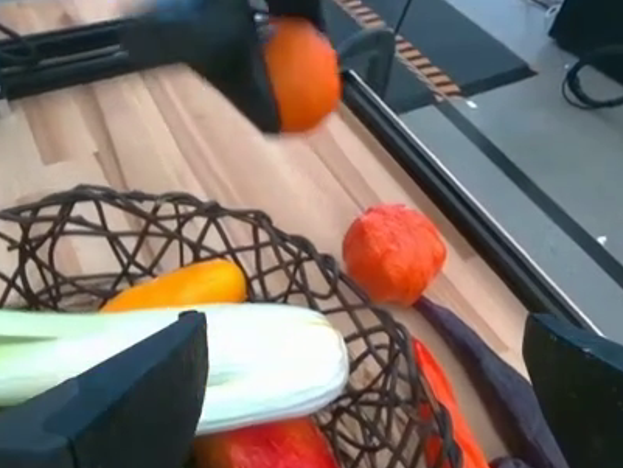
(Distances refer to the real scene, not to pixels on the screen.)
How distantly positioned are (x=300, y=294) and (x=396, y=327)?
74mm

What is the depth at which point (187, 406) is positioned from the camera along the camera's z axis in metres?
0.091

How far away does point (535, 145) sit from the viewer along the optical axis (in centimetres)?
189.4

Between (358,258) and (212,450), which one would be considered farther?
(358,258)

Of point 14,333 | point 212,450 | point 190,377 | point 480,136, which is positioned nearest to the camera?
point 190,377

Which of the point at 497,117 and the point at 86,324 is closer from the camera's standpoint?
the point at 86,324

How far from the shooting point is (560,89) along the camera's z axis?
2.148m

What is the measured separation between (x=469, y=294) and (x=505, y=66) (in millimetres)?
2112

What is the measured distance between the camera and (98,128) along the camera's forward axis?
482 millimetres

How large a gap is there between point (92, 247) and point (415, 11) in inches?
94.83

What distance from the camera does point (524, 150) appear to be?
1867mm

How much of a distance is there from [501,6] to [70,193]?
2.787 m

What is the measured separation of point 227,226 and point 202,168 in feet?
0.228

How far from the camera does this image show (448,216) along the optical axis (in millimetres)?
451

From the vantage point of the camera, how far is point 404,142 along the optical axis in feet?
1.616

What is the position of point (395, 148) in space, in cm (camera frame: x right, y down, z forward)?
(8.2, -8.3, 49.2)

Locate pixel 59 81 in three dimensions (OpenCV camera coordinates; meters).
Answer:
(-0.248, -0.150, 0.507)

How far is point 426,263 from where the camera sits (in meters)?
0.367

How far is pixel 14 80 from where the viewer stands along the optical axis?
1.604ft

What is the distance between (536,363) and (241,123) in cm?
44.1

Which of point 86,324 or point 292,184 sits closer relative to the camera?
point 86,324

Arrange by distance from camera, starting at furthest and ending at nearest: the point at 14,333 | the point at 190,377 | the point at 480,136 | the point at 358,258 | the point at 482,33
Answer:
the point at 482,33
the point at 480,136
the point at 358,258
the point at 14,333
the point at 190,377

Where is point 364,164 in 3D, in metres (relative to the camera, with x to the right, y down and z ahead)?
(0.051, -0.067, 0.487)
